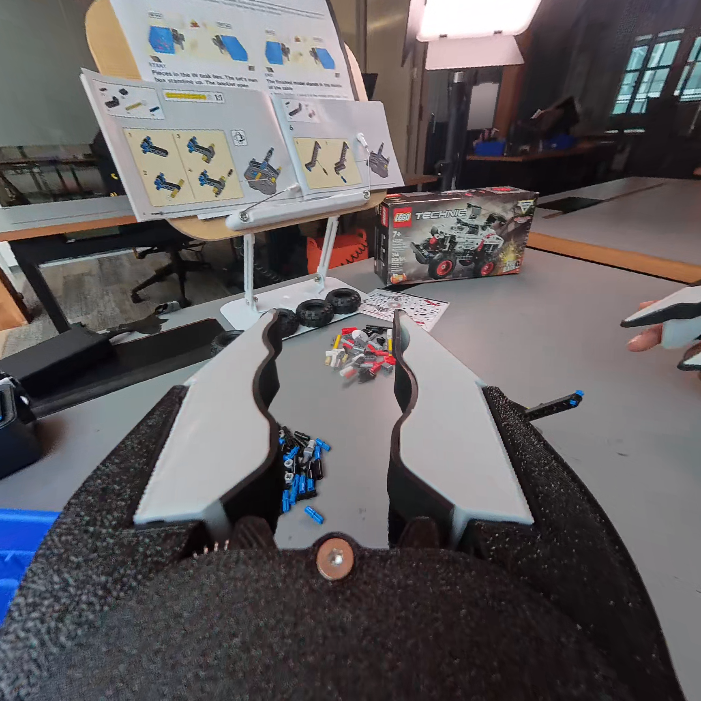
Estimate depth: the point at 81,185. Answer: About 2936 millimetres.
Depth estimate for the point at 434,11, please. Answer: It's 577 millimetres away.
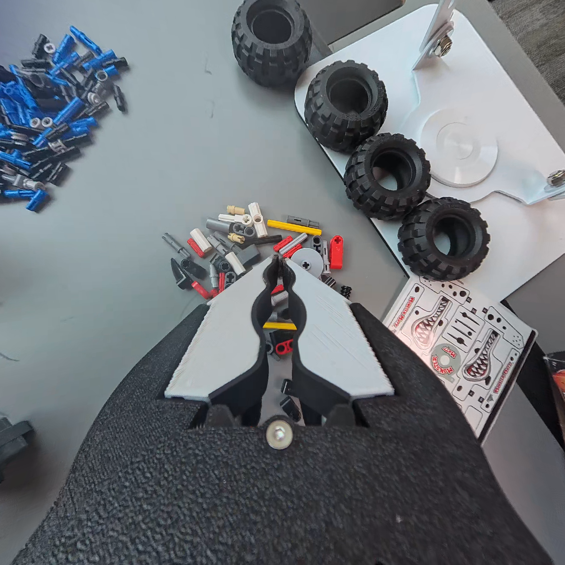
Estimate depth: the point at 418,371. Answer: About 70 millimetres.
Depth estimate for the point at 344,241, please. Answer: It's 175 millimetres away.
